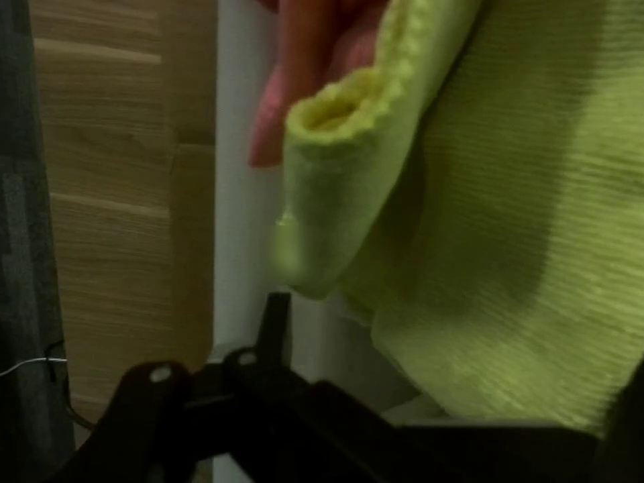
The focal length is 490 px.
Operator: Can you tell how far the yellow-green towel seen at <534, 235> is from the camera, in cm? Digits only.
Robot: 11.1
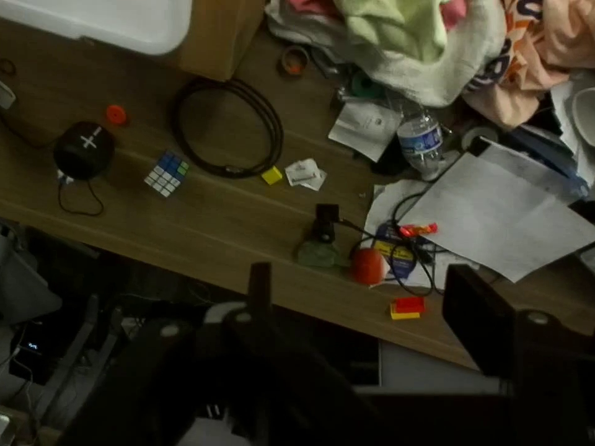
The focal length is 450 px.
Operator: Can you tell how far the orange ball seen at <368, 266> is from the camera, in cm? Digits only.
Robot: 97.8
